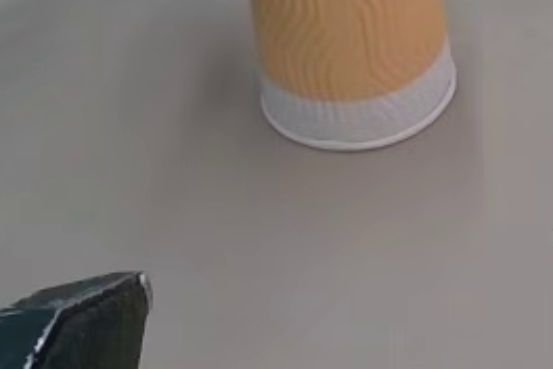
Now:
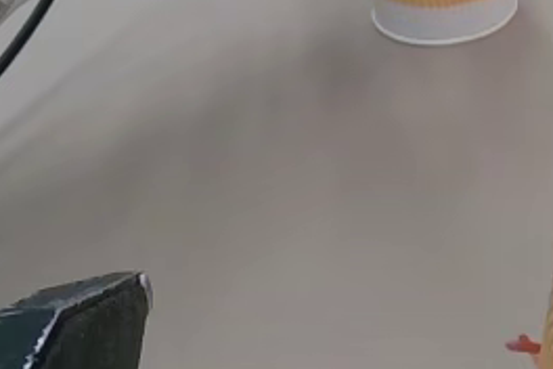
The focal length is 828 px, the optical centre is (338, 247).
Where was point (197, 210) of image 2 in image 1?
[234, 80]
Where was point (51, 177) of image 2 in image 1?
[88, 43]
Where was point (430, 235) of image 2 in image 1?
[472, 112]
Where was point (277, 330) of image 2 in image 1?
[307, 201]
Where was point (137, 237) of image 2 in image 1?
[171, 106]
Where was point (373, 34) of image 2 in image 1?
out of view
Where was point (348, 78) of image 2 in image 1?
out of view
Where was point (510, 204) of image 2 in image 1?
out of view
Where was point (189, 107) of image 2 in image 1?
out of view
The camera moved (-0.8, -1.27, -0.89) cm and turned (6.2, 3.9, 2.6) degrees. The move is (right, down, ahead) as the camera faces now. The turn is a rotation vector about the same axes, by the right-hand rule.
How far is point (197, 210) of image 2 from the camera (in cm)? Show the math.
Same point in image 1: (234, 80)
Lens distortion: small
With the camera's turn undone = (234, 80) rotated by (-6.2, -3.9, -2.6) degrees = (173, 176)
Shift in y = 176 - 210 = -34 px
Pixels from centre = 176 - 247 = -71 px
Depth = (focal length * move down - pixels from centre * move ahead) / shift = (828 * (-1.27) - (-71) * (-0.89)) / (-34) = (-1051.56 - 63.19) / (-34) = -1114.75 / (-34) = 32.8 cm
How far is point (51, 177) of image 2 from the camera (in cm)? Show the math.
Same point in image 1: (88, 43)
Lens distortion: small
With the camera's turn undone = (88, 43) rotated by (-6.2, -3.9, -2.6) degrees = (24, 145)
Shift in y = 145 - 177 = -32 px
Pixels from centre = 145 - 247 = -102 px
Depth = (focal length * move down - pixels from centre * move ahead) / shift = (828 * (-1.27) - (-102) * (-0.89)) / (-32) = (-1051.56 - 90.78) / (-32) = -1142.34 / (-32) = 35.7 cm
